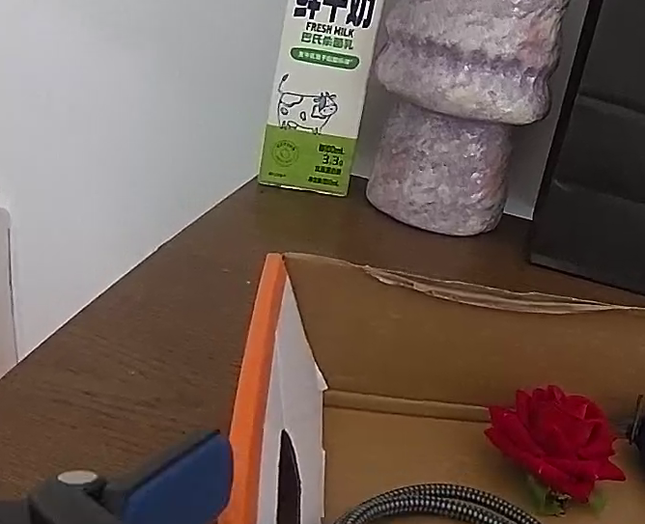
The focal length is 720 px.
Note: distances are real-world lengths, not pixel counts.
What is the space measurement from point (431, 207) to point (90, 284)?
17.62 inches

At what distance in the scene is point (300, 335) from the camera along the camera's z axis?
29.4 cm

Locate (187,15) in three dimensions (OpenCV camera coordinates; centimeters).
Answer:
(-13.4, -23.0, 65.1)

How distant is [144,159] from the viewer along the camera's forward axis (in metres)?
0.721

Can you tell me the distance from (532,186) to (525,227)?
0.112ft

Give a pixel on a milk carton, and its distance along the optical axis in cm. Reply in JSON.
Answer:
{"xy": [320, 55], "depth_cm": 52.7}

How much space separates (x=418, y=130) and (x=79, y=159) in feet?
1.333

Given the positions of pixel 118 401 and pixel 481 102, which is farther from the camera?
pixel 481 102

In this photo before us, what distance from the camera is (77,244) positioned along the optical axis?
78.8cm

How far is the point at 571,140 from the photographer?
0.474 metres

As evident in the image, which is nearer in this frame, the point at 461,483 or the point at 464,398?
the point at 461,483

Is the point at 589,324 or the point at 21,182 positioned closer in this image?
the point at 589,324

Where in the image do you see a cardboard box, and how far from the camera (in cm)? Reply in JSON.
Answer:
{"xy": [566, 319], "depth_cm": 30.2}

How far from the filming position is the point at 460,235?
21.29 inches

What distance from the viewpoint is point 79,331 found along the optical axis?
35.0cm

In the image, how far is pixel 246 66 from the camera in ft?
2.132

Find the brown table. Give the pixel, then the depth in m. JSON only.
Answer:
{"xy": [131, 324], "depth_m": 0.364}

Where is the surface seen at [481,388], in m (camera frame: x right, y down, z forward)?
(0.071, 0.057, 0.317)

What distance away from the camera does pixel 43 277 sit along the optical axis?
0.824m

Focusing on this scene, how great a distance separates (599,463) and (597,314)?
0.068 m
